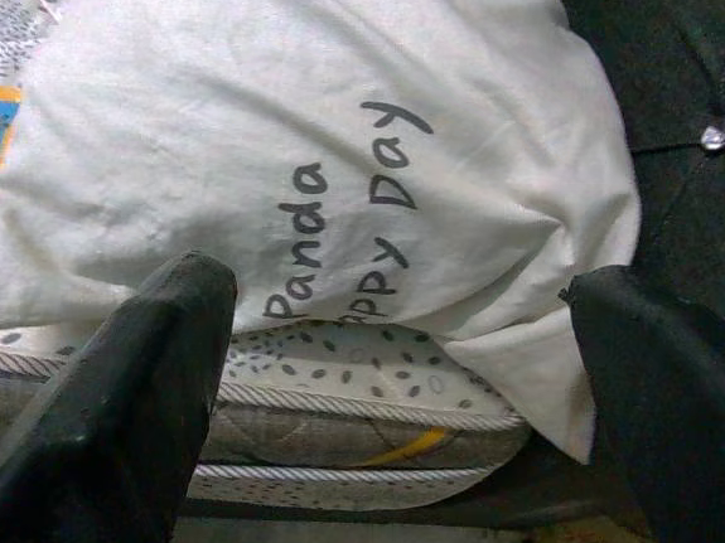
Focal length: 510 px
Along the camera's viewing axis, pixel column 294, row 364 is 31.1 cm out.
The range from the camera to pixel column 376, row 360 is 32.9 cm.
The image puts pixel column 605, row 226 at a depth of 22.8 cm.
Pixel column 677, row 316 sits 7.4 cm from the camera.
Between pixel column 294, row 364 and pixel column 373, row 481, the distance is 11.0 cm.
